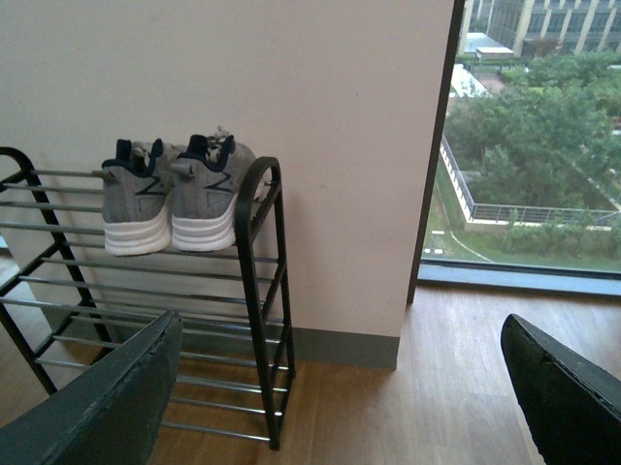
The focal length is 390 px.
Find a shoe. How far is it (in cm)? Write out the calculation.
Pixel: (210, 171)
Edge pixels: (174, 182), (236, 197)
Span in pixels = sqrt((236 - 174)**2 + (197 - 182)**2) = 64 px
Physical span ~ 7.4 cm
Depth = focal length * physical span / span in pixels = 390 * 7.4 / 64 = 45.1 cm
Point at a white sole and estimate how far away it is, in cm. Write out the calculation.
Pixel: (139, 237)
Edge pixels: (105, 245), (169, 224)
Span in pixels = sqrt((169 - 105)**2 + (245 - 224)**2) = 67 px
Physical span ~ 8.2 cm
Depth = focal length * physical span / span in pixels = 390 * 8.2 / 67 = 47.7 cm
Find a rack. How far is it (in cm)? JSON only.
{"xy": [95, 297], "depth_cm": 82.8}
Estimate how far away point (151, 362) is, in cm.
8.2
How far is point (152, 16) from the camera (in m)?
0.52
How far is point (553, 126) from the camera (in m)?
0.92
